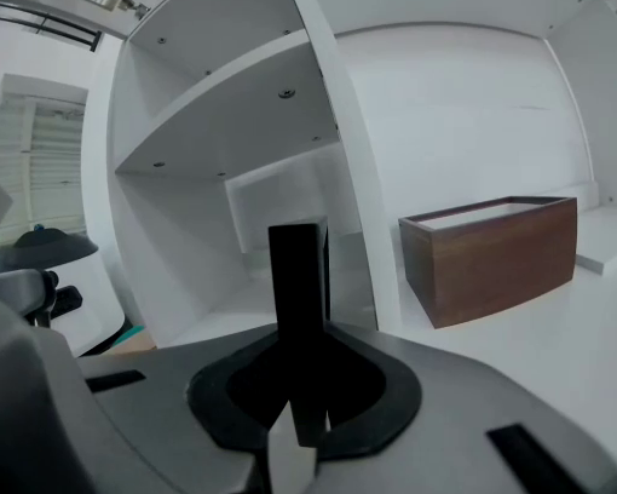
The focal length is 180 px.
Q1. The surface at 385,95 from the surface at 404,223, distance? A rough figure will do. Reply in plain English.
A1. About 10 in.

Q2. How far does the surface at 404,223 lie from the point of view of this shot? A rough figure will do. Reply in plain English.
A2. Looks like 9 in.

Q3. What distance separates the surface at 448,108 from the camera? A rough figure will do. Reply in plain English.
A3. Its depth is about 9 in.

Q4. Is the surface at 357,81 nearer than 5 in to the camera or not? True or false?
A4. false

Q5. Estimate how far from the lens the surface at 387,189 is. A rough figure will do. Reply in plain English.
A5. That's 12 in.

